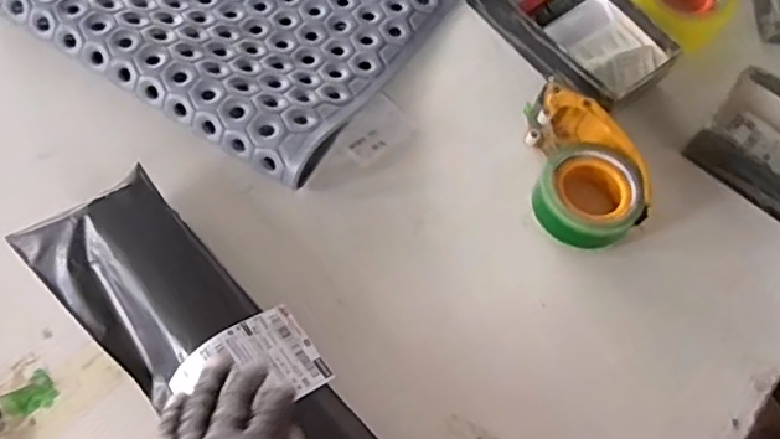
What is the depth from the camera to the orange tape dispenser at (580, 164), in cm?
66.2
